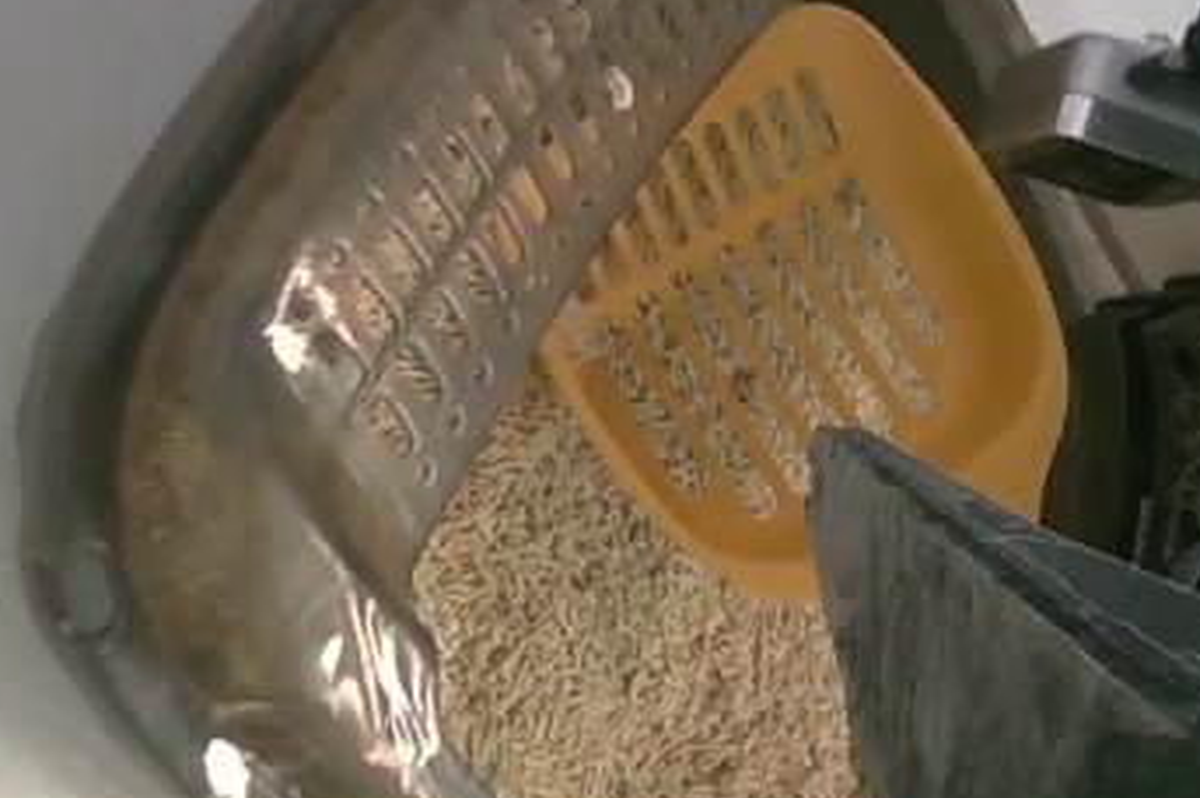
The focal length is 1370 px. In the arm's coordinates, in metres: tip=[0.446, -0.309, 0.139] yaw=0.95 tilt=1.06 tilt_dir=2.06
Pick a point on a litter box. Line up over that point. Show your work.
Litter box: pixel (323, 281)
Going straight down, the gripper lands at: (190, 437)
Error right in the image ≈ 0.022 m
Error up in the image ≈ 0.022 m
Image right, in the arm's axes = (cos(yaw), sin(yaw)) = (cos(0.95), sin(0.95)) = (0.582, 0.813)
Image up, in the arm's axes = (-sin(yaw), cos(yaw)) = (-0.813, 0.582)
Move = error right · image right + error up · image up = 0.022 · (0.582, 0.813) + 0.022 · (-0.813, 0.582) = (-0.005, 0.031) m
Goal = tip + move = (0.446, -0.309) + (-0.005, 0.031) = (0.441, -0.278) m
Length of the move = √((-0.005)² + 0.031²) = 0.031 m
Lined up already (within 0.02 m)? 0.031 ≥ 0.02, so no
